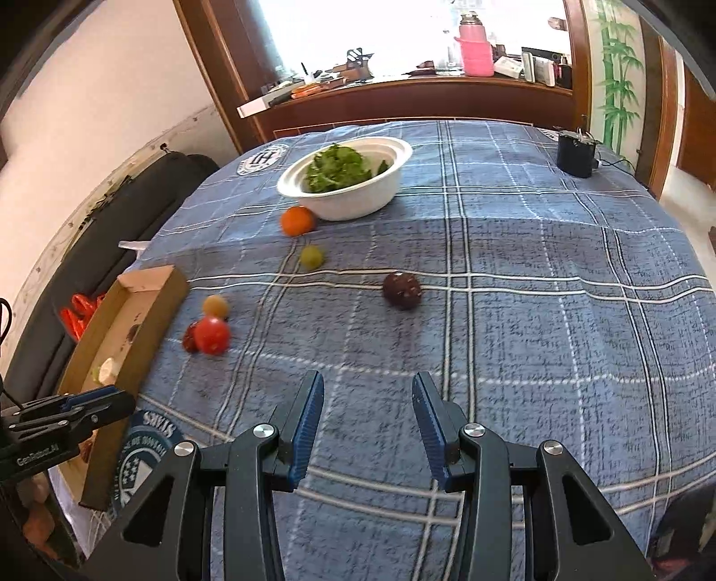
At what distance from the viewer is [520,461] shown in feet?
0.211

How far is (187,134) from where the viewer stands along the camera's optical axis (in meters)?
1.060

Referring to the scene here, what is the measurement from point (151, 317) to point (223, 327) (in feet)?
0.363

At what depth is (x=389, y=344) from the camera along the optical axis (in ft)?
0.595

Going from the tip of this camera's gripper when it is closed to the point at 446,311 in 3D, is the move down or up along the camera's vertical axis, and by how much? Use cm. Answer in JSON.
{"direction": "up", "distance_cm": 3.3}

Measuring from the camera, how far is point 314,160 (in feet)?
0.983

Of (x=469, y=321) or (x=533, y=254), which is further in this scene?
(x=533, y=254)

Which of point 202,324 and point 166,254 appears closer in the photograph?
point 202,324

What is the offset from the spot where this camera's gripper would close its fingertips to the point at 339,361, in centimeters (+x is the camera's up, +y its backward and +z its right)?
(0.0, -5.3, -1.8)

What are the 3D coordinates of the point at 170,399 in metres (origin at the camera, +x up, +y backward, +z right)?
(-0.083, -0.193, -0.176)

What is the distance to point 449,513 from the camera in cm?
10.8

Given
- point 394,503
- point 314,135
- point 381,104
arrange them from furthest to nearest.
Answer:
point 381,104 > point 314,135 > point 394,503

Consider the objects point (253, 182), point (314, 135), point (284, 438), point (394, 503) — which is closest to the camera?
point (284, 438)

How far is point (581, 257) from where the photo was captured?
0.597ft

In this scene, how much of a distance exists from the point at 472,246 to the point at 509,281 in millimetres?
49

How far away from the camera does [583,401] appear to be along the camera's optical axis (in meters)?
0.120

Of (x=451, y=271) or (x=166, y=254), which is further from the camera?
(x=166, y=254)

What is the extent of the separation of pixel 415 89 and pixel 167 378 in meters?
0.766

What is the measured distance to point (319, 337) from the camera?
0.650 ft

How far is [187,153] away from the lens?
1.102 meters

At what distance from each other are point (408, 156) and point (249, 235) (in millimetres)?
213

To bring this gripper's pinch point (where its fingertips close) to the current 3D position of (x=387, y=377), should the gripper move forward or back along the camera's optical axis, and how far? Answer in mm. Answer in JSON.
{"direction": "forward", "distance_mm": 38}

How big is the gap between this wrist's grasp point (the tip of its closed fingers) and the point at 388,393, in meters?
0.037

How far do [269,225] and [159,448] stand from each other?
0.282 metres

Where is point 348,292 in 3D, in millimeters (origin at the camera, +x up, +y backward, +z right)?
(11, -219, -13)

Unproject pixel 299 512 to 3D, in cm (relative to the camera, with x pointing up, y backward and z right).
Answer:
(-11.8, -12.3, -3.8)

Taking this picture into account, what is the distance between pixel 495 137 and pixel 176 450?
0.503 meters
